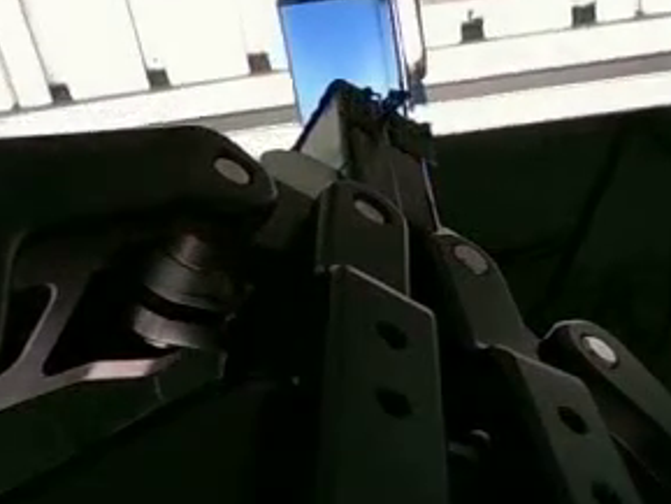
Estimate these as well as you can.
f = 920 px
Relative to the camera, point [465, 314] sits at a depth of 11.5 cm.
From where the picture was taken, point [172, 293] is about 10.8 cm away.
Point [669, 321] has a depth from the camera of 145.2 cm.
Measured from the camera, the farther of point [231, 254] and point [537, 238] is point [537, 238].
From the camera's viewpoint, the closer of point [639, 351] and point [521, 372] is point [521, 372].
As the crow flies, point [231, 254] to point [669, 321] is 144.5 cm.
